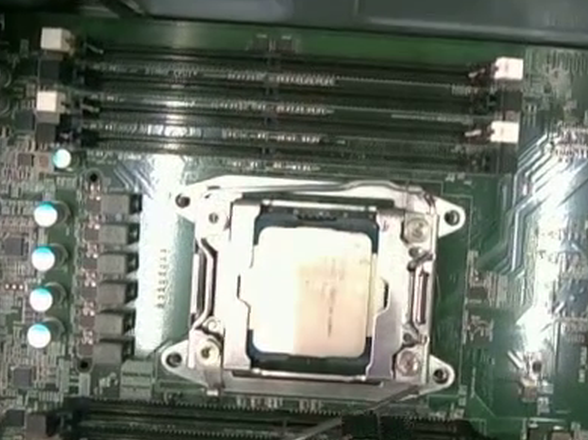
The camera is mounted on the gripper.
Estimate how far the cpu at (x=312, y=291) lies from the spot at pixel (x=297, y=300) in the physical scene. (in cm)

0.6cm

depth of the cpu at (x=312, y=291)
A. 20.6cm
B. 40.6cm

A

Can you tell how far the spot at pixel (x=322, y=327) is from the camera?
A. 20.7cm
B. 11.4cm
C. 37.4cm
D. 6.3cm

A

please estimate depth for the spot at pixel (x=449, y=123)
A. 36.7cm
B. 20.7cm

B

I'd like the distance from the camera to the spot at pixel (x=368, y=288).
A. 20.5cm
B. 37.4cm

A

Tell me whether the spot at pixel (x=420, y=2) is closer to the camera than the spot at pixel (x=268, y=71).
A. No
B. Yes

B

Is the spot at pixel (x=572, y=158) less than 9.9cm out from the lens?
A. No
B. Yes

A

